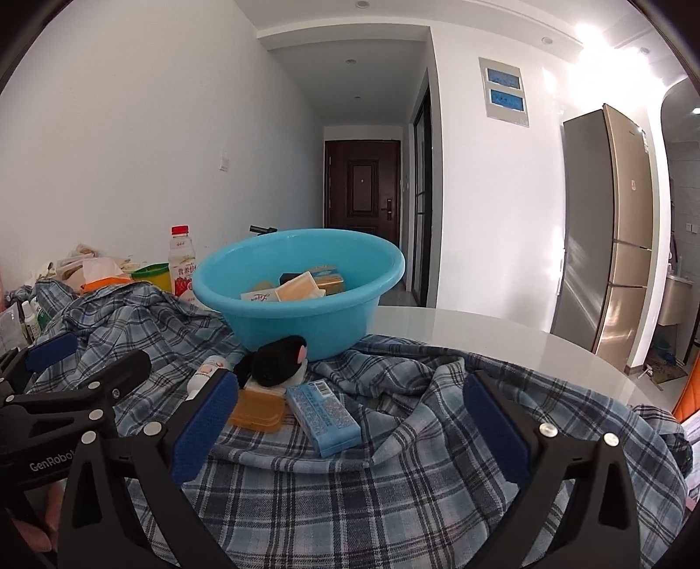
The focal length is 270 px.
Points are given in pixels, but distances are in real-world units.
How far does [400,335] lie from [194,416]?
0.404 metres

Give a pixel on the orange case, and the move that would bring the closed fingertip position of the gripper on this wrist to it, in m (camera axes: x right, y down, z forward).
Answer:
[258,409], offset (-0.087, 0.075, 0.102)

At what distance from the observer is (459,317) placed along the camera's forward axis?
20.73 inches

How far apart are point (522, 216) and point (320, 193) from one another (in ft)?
10.139

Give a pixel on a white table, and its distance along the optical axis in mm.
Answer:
(459,328), 474 mm

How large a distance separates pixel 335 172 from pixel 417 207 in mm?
1690

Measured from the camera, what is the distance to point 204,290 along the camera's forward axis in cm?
28.3

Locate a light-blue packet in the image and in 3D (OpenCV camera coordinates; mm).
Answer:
(323, 411), at (-22, 105, 223)

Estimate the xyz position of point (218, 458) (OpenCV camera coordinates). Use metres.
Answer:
(-0.111, 0.141, 0.178)

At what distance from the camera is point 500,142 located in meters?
1.296

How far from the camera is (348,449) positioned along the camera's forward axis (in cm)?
20.4

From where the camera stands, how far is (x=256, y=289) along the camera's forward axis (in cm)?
45.1

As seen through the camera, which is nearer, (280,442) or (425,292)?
(280,442)

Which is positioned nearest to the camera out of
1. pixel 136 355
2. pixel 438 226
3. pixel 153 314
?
pixel 136 355

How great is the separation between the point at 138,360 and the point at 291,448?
150 mm

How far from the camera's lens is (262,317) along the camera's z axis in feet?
0.822

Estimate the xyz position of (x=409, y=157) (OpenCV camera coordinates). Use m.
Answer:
(0.791, -1.767, 3.111)

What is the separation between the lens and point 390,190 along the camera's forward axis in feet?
13.164

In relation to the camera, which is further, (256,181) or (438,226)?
(256,181)

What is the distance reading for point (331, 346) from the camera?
1.089 ft

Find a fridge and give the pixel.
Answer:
(608, 245)
